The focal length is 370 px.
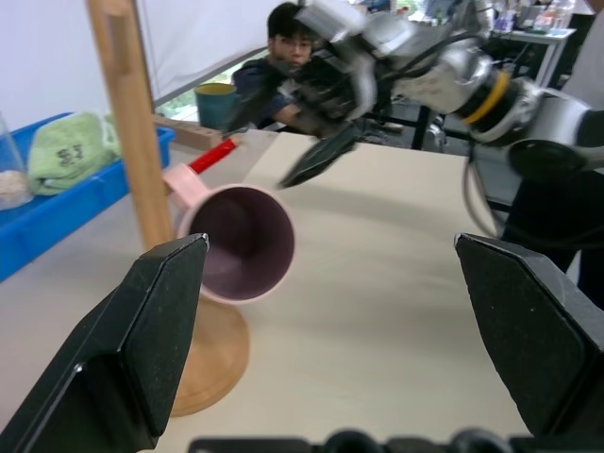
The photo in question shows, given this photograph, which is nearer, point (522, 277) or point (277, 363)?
point (522, 277)

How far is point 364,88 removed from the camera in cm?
30.1

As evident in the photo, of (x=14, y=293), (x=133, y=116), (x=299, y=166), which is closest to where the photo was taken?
(x=133, y=116)

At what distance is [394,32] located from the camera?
312 millimetres

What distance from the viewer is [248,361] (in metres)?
0.343

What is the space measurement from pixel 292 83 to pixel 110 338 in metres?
0.291

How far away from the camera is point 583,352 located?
6.0 cm

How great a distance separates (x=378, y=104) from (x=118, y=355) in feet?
1.053

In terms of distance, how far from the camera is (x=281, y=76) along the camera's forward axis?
1.060 feet

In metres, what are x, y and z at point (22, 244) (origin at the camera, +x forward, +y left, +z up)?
(0.420, 0.315, -0.019)

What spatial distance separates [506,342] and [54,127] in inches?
27.35

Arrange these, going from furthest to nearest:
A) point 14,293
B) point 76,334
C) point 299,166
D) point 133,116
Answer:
point 14,293 > point 299,166 > point 133,116 > point 76,334

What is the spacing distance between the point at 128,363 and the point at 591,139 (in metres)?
0.408

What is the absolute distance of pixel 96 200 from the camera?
1.654ft

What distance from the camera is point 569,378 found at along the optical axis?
63 millimetres

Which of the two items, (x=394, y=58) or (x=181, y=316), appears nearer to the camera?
(x=181, y=316)

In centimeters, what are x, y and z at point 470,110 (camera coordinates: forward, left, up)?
(34.1, -15.6, 10.8)

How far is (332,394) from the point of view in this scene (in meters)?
0.320

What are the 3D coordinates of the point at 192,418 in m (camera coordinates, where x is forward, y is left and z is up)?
(0.299, 0.087, -0.153)

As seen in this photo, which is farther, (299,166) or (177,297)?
(299,166)

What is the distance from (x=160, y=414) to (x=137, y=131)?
0.192 m

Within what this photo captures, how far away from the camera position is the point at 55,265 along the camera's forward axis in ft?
1.445

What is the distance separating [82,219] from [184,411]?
0.318 meters
